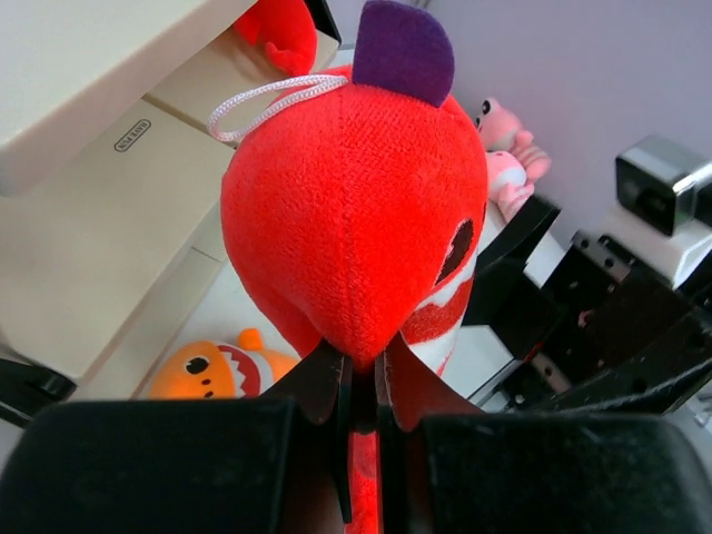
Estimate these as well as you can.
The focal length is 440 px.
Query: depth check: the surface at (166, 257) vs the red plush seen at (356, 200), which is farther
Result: surface at (166, 257)
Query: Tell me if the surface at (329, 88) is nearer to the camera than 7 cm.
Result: No.
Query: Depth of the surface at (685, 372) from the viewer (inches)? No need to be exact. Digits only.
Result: 8
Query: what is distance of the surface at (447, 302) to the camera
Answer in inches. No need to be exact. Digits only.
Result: 6
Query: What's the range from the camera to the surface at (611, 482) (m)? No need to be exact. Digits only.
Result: 0.03
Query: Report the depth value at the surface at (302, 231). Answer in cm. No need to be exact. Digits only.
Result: 11
